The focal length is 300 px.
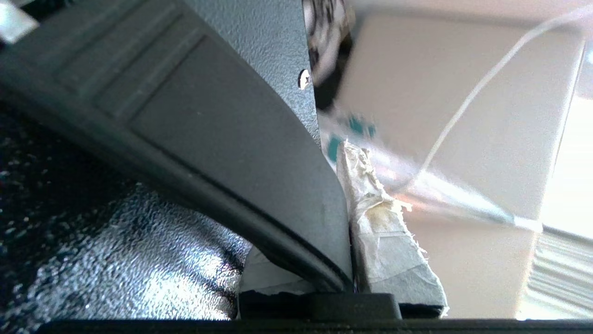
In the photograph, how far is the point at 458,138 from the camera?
660mm

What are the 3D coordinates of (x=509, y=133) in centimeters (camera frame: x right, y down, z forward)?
(44.9, -7.3, 63.2)

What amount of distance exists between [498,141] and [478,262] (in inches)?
10.22

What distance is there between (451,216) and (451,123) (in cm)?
20.8

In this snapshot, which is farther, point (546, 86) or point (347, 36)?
point (347, 36)

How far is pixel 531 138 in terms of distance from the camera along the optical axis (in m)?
0.618

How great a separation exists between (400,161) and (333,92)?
25.2cm

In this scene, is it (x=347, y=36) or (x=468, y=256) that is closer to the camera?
(x=468, y=256)

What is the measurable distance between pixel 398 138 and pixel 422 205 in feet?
0.556

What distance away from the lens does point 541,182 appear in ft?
1.963

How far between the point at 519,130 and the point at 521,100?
0.066 metres

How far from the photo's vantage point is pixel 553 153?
1.976 ft

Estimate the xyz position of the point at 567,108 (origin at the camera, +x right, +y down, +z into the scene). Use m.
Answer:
(0.558, -0.122, 0.614)

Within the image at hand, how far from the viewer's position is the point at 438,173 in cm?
64.9

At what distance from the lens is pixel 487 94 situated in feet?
2.153

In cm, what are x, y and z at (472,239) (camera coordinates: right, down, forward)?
(36.1, 14.9, 61.6)

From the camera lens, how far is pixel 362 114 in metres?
0.734

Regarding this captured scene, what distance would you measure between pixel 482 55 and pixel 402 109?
20.8cm

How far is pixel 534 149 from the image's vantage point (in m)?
0.613

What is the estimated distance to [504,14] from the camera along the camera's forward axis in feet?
2.170
